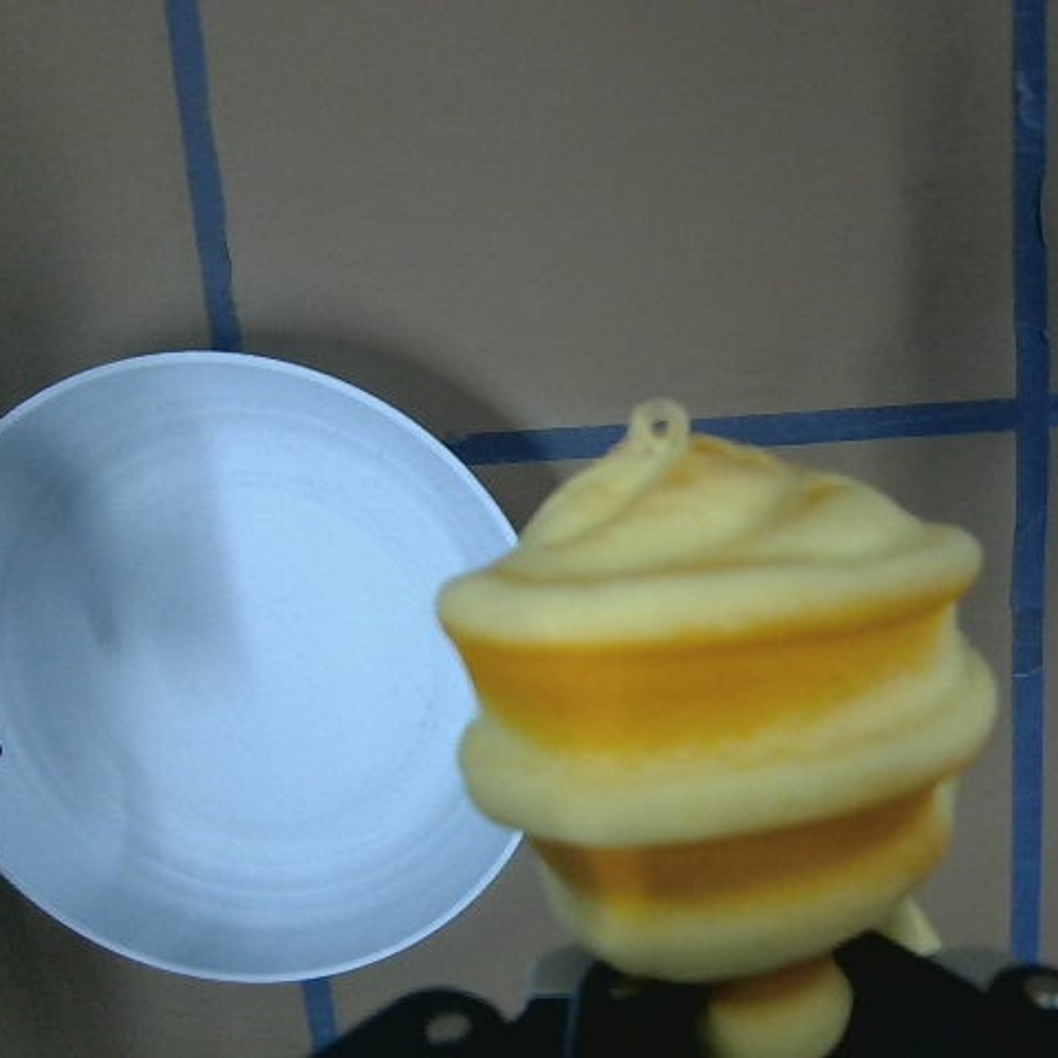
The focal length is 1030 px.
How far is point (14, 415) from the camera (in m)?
0.290
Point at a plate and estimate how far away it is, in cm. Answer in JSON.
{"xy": [186, 563], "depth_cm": 32.6}
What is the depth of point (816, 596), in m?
0.099
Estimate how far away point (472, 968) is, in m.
0.358
